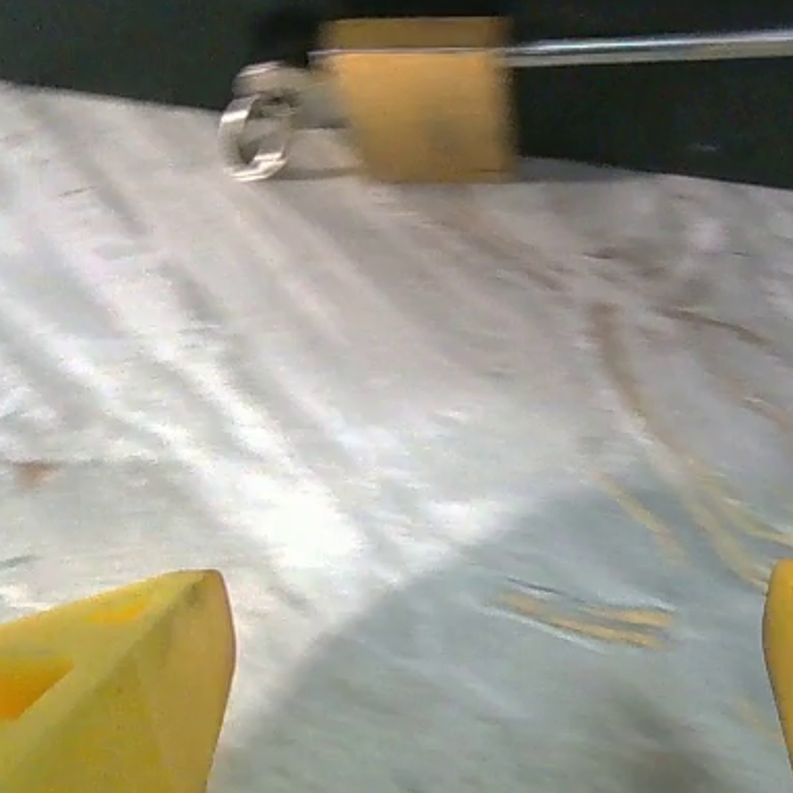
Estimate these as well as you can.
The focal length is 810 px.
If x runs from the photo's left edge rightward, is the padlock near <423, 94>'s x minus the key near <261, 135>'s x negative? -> no
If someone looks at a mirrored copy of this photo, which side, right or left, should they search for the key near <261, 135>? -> right
